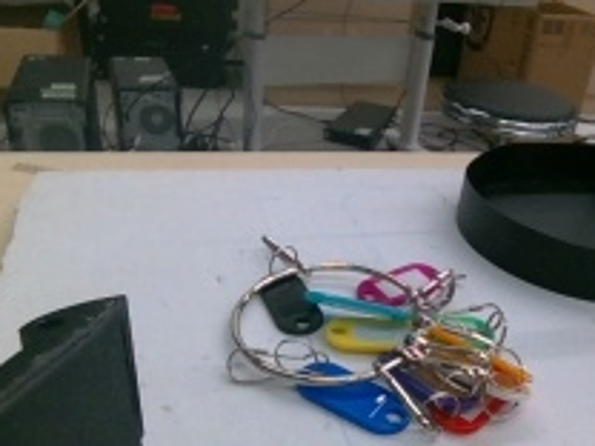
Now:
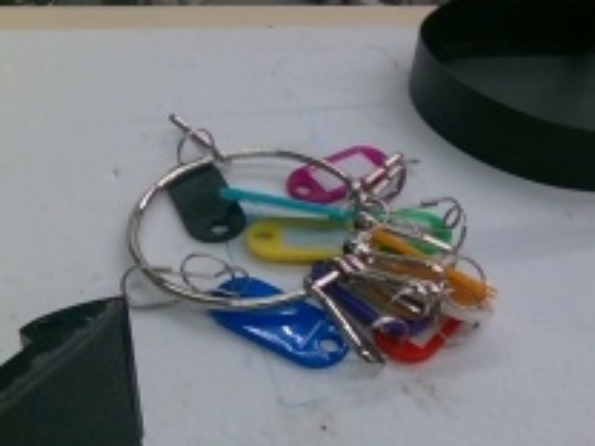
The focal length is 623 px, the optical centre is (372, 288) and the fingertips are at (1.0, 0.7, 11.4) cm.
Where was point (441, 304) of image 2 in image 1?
[487, 385]
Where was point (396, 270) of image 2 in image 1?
[448, 357]
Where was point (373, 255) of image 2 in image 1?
[429, 346]
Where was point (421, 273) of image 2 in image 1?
[469, 360]
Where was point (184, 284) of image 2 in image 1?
[276, 364]
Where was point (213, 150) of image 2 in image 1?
[297, 263]
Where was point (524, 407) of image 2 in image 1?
out of view
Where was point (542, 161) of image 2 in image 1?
[571, 278]
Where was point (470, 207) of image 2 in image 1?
[510, 312]
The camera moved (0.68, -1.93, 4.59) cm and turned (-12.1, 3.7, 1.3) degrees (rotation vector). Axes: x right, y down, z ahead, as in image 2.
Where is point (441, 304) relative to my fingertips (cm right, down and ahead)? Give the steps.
Match in image 1: (487, 385)
Lens distortion: small
Corrected for the turn = (487, 385) rotated by (12.1, -3.7, -1.3) degrees = (445, 250)
Parallax in y = 250 - 304 = -54 px
Pixels from centre = 250 - 288 = -38 px
Depth = (focal length * move down - pixels from centre * move ahead) / parallax = (623 * (-1.93) - (-38) * 4.59) / (-54) = (-1202.39 - (-174.42)) / (-54) = -1027.97 / (-54) = 19.0 cm
Right of the camera = (x - centre x) * depth / focal length = (441 - 372) * 19.0 / 623 = 2.1 cm
Down from the camera = (y - centre y) * depth / focal length = (304 - 288) * 19.0 / 623 = 0.5 cm
Offset = (right, down, depth) - fingertips = (2.1, 0.5, 19.0) - (1.0, 0.7, 11.4) = (1.1, -0.2, 7.6) cm
Between the fingers? no
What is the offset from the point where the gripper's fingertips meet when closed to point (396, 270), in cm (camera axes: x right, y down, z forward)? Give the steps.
Match in image 1: (448, 357)
Lens distortion: small
Corrected for the turn = (448, 357) rotated by (12.1, -3.7, -1.3) degrees = (407, 224)
Parallax in y = 224 - 270 = -46 px
Pixels from centre = 224 - 288 = -64 px
Depth = (focal length * move down - pixels from centre * move ahead) / parallax = (623 * (-1.93) - (-64) * 4.59) / (-46) = (-1202.39 - (-293.76)) / (-46) = -908.63 / (-46) = 19.8 cm
Right of the camera = (x - centre x) * depth / focal length = (396 - 372) * 19.8 / 623 = 0.8 cm
Down from the camera = (y - centre y) * depth / focal length = (270 - 288) * 19.8 / 623 = -0.6 cm
Offset = (right, down, depth) - fingertips = (0.8, -0.6, 19.8) - (1.0, 0.7, 11.4) = (-0.2, -1.3, 8.4) cm
Between the fingers? no
